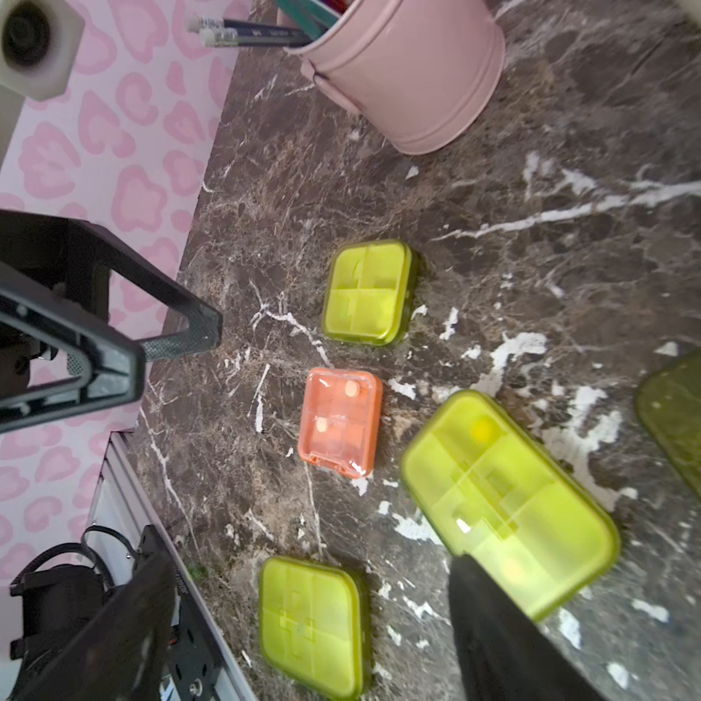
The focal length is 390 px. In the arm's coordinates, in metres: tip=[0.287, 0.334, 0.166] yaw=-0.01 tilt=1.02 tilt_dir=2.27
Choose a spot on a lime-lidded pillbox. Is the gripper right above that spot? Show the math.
Lime-lidded pillbox: pixel (507, 512)
Where the gripper would land: (522, 519)
Offset right in the picture ≈ -0.006 m
Offset up in the picture ≈ 0.002 m
Picture right, in the arm's axes = (cos(yaw), sin(yaw)) = (cos(-0.01), sin(-0.01)) = (1.000, -0.010)
Picture up, in the arm's axes = (-sin(yaw), cos(yaw)) = (0.010, 1.000)
Move = offset right * picture right + offset up * picture up = -0.006 * (1.000, -0.010) + 0.002 * (0.010, 1.000) = (-0.006, 0.002) m
Target = tip + move = (0.287, 0.334) + (-0.006, 0.002) = (0.281, 0.336) m
Length of the move = sqrt((-0.006)^2 + 0.002^2) = 0.006 m
Lined up (within 0.02 m)? 0.006 < 0.02, so yes
